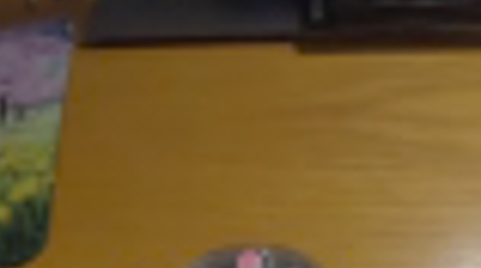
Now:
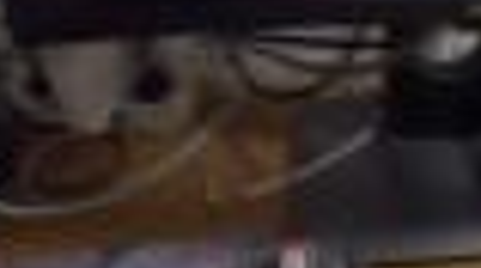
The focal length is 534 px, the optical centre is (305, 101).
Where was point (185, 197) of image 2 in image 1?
out of view
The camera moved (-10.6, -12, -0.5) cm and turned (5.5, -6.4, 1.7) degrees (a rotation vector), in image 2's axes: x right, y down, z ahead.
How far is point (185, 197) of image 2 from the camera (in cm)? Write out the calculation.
Same point in image 1: out of view, so can't triangulate
Depth ~ 43.3 cm
